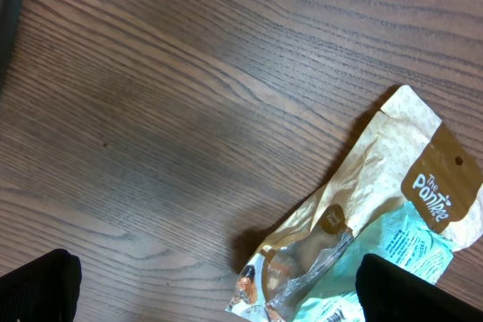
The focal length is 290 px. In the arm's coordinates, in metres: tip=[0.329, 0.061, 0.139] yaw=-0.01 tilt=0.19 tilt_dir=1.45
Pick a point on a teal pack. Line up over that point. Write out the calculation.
Teal pack: at (397, 238)
Where the gripper would land: (210, 157)
Gap right in the picture: about 0.128 m
Gap up in the picture: about -0.043 m
Picture right, in the arm's axes = (cos(yaw), sin(yaw)) = (cos(-0.01), sin(-0.01)) = (1.000, -0.010)
Picture up, in the arm's axes = (-sin(yaw), cos(yaw)) = (0.010, 1.000)
Move = gap right * picture right + gap up * picture up = 0.128 * (1.000, -0.010) + (-0.043) * (0.010, 1.000) = (0.128, -0.044) m
New position = tip + move = (0.329, 0.061) + (0.128, -0.044) = (0.457, 0.017) m
Length of the move = sqrt(0.128^2 + (-0.044)^2) = 0.135 m
Lined up before moving (within 0.02 m)? 0.135 >= 0.02, so no
